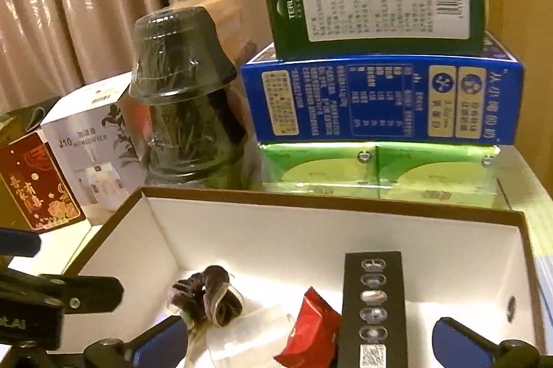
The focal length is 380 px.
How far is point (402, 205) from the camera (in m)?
0.265
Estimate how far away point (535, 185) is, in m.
0.438
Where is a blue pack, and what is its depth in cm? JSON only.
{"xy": [435, 99], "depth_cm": 32.9}
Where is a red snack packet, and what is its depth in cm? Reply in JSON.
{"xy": [310, 350], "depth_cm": 26.6}
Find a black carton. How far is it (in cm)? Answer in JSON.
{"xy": [374, 350], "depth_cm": 22.0}
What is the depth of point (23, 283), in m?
0.117
